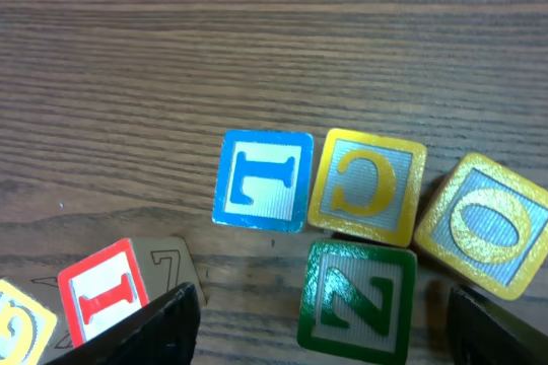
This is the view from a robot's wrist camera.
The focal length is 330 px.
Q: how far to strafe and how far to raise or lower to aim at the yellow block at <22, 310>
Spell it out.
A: ninety-nine millimetres to the left and fourteen millimetres down
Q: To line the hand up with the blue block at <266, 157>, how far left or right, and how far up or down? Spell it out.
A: seventeen millimetres to the left and thirty-six millimetres up
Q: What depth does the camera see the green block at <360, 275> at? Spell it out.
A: ninety millimetres
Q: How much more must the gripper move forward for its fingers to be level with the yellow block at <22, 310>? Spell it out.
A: nine millimetres
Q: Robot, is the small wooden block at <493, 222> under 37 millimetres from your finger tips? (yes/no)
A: no
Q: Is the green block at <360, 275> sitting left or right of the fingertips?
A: right
